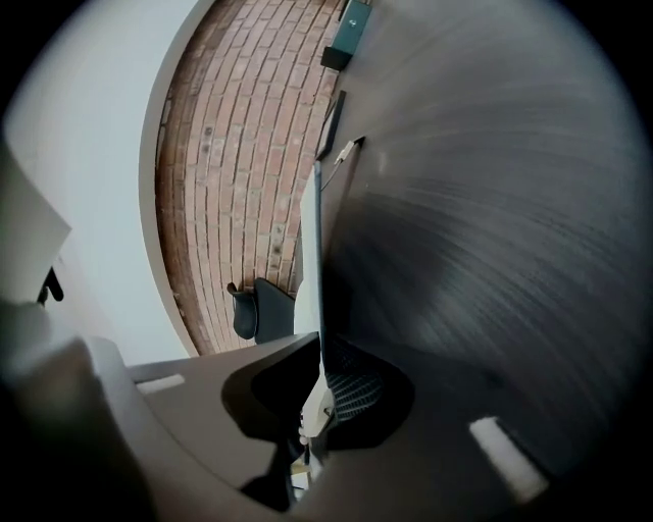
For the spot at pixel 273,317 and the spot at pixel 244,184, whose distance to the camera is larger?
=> the spot at pixel 273,317
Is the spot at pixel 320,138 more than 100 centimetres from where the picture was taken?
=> no
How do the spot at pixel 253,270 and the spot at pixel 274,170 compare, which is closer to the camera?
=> the spot at pixel 274,170
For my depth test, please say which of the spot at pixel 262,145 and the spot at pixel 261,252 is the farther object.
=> the spot at pixel 261,252
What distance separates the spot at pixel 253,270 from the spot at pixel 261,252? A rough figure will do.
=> 11 centimetres
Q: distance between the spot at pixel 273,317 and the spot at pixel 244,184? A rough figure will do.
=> 57 centimetres
